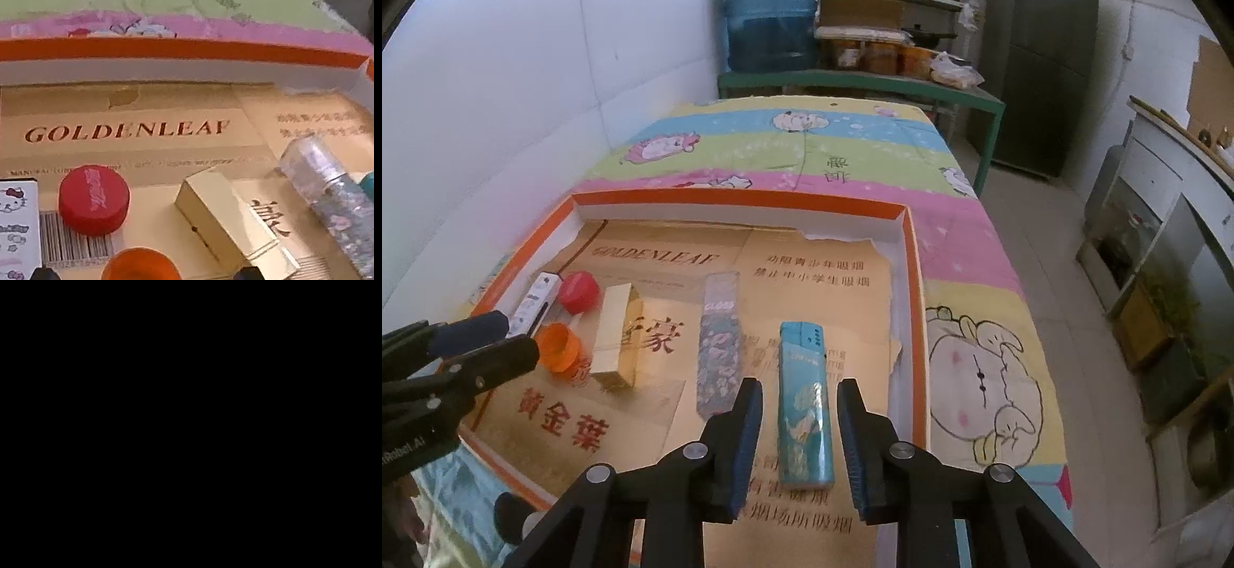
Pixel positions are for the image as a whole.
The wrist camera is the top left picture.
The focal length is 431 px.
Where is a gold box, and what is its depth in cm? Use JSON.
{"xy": [235, 234], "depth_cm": 16.9}
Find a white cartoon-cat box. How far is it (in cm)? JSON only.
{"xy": [9, 234], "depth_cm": 15.7}
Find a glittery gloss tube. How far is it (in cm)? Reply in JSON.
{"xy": [340, 213], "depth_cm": 19.1}
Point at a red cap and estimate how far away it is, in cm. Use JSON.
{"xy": [94, 199], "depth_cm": 17.4}
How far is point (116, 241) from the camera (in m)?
0.177
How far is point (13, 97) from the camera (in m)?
0.235
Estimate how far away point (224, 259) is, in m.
0.175
